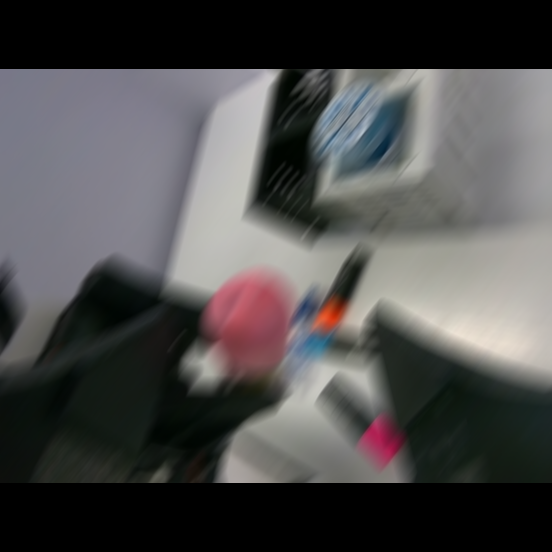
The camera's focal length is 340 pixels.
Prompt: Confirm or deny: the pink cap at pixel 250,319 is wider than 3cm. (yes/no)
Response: yes

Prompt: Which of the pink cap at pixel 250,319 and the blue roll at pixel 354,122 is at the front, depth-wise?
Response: It looks like the pink cap is nearer.

